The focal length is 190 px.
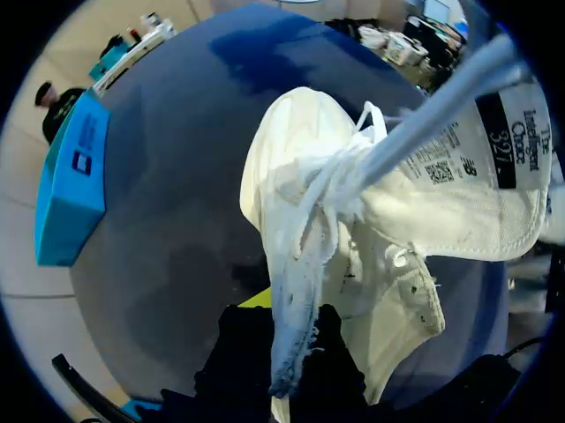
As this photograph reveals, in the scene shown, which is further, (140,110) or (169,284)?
(140,110)

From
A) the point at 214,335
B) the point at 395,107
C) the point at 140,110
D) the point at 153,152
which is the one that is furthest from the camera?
the point at 140,110

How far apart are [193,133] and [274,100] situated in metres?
0.133

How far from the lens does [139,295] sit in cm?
21.5

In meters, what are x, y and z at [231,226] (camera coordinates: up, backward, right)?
(-0.012, -0.216, -0.058)

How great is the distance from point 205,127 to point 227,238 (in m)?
0.173

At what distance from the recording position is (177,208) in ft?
0.749

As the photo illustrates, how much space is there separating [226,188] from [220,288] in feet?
0.408

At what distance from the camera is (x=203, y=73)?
0.906 ft

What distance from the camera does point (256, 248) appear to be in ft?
0.683

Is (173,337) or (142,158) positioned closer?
(173,337)

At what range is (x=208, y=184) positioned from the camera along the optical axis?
0.228m

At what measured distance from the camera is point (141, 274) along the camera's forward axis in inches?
8.65

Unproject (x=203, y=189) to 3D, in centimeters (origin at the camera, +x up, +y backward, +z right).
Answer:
(3.5, -22.8, -10.1)

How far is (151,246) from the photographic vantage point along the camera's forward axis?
0.737ft

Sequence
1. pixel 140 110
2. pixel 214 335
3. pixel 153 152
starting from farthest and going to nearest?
pixel 140 110
pixel 153 152
pixel 214 335

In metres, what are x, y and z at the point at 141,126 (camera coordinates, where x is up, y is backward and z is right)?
(0.185, -0.271, -0.287)

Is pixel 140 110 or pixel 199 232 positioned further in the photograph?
pixel 140 110

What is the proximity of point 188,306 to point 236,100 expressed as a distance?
312 mm

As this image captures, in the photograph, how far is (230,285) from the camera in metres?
0.205

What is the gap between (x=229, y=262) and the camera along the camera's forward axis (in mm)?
210

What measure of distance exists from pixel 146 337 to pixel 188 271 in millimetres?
174

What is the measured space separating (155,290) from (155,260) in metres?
0.046
